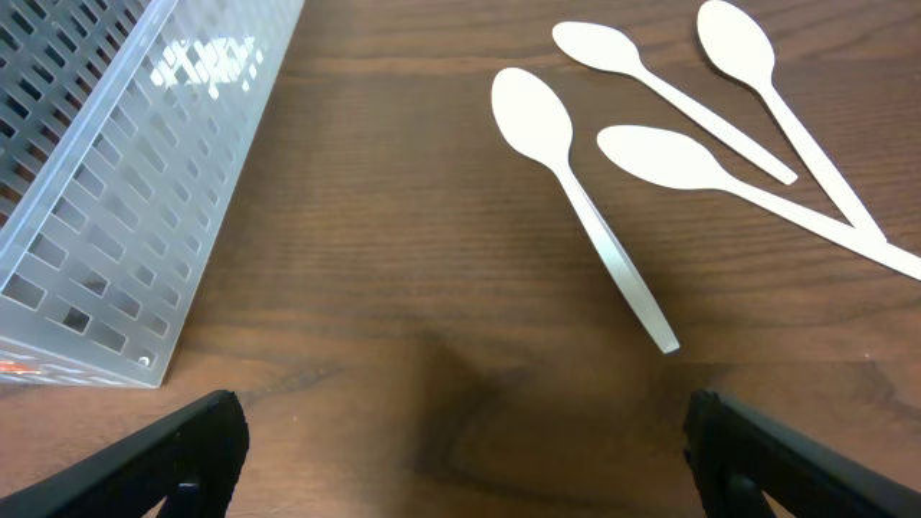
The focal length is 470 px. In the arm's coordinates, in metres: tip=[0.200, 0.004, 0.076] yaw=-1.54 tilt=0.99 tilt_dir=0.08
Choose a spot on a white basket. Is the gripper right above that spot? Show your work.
White basket: pixel (138, 76)
Going straight down, the gripper lands at: (472, 481)
Error right in the picture ≈ -0.124 m
Error up in the picture ≈ 0.129 m
Picture right, in the arm's axes = (cos(yaw), sin(yaw)) = (cos(-1.54), sin(-1.54)) = (0.031, -1.000)
Picture up, in the arm's axes = (-sin(yaw), cos(yaw)) = (1.000, 0.031)
Move = error right * picture right + error up * picture up = -0.124 * (0.031, -1.000) + 0.129 * (1.000, 0.031) = (0.125, 0.128) m
Goal = tip + move = (0.200, 0.004) + (0.125, 0.128) = (0.325, 0.132) m
Distance to move = sqrt(0.125^2 + 0.128^2) = 0.179 m
Lined up (within 0.02 m)? 0.179 >= 0.02, so no
